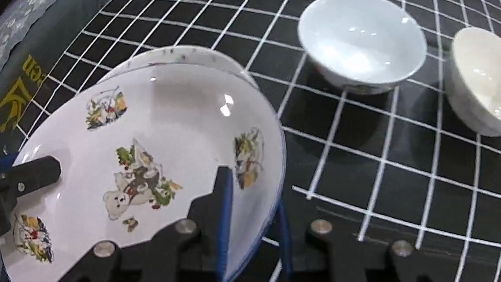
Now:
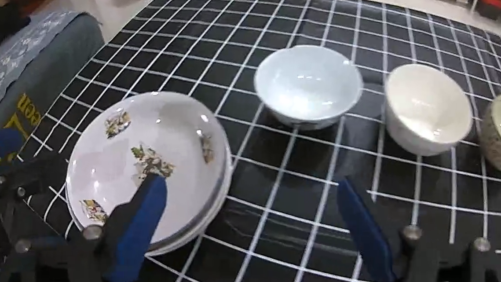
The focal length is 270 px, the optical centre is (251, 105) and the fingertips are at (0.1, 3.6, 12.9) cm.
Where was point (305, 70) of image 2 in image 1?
[357, 24]
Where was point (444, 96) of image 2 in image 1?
out of view
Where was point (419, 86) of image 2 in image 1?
[481, 55]
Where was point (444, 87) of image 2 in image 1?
out of view
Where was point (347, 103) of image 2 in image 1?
[410, 66]
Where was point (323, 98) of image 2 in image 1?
[379, 58]
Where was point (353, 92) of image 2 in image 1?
[416, 55]
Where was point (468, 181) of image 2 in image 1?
out of view
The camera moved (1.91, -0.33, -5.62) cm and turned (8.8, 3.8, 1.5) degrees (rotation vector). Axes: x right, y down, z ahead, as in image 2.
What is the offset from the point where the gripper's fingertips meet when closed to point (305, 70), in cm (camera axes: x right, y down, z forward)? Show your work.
Same point in image 1: (357, 24)
Lens distortion: too large to triangulate
Estimated depth ≈ 30.3 cm
Right of the camera ≈ 6.2 cm
Down from the camera ≈ -4.0 cm
Offset = (right, down, depth) - fingertips = (6.2, -4.0, 30.3) - (0.1, 3.6, 12.9) = (6.1, -7.6, 17.4) cm
Is that point where the fingertips would close? no
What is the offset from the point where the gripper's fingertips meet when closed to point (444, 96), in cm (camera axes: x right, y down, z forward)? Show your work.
Same point in image 1: out of view, so can't triangulate
Estimated depth ≈ 25.2 cm
Right of the camera ≈ 22.1 cm
Down from the camera ≈ -1.1 cm
Offset = (right, down, depth) - fingertips = (22.1, -1.1, 25.2) - (0.1, 3.6, 12.9) = (22.0, -4.7, 12.3) cm
Is that point where the fingertips would close? no
